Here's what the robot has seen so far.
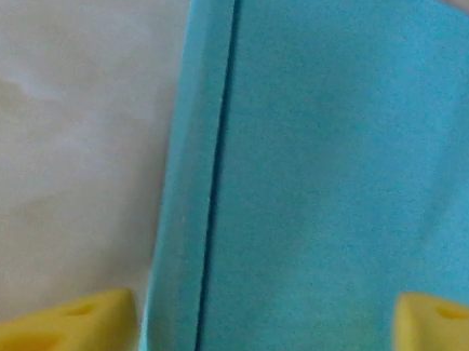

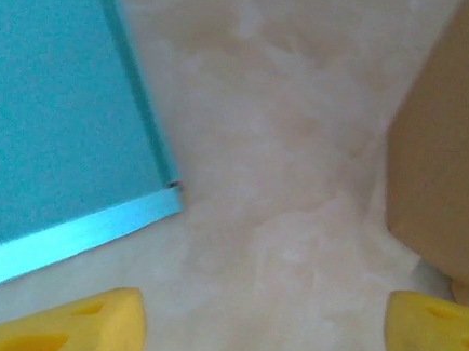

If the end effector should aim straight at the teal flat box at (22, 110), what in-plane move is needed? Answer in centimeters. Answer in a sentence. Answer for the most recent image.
To center the teal flat box at (22, 110) on the tool axis, the gripper moves 9cm to the left and 2cm up.
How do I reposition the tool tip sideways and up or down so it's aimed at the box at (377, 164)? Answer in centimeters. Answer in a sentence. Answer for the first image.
Centering the claw on the box at (377, 164) means moving it 3cm to the right and 1cm up.
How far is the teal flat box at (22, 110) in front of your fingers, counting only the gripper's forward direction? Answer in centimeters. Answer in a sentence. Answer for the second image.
The approach-axis offset between the TCP and the teal flat box at (22, 110) is 8cm.
